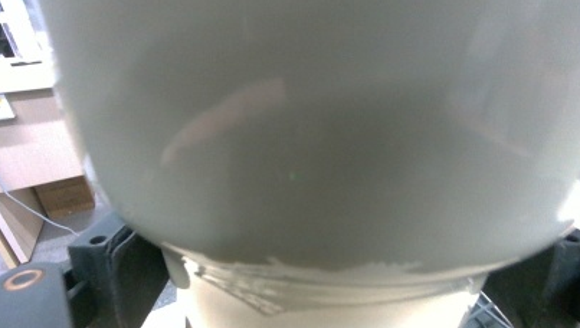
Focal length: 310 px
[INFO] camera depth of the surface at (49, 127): 1114 millimetres.
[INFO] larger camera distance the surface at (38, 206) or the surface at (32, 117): The surface at (38, 206).
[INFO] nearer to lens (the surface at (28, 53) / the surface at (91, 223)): The surface at (28, 53).
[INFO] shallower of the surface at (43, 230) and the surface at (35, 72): The surface at (35, 72).
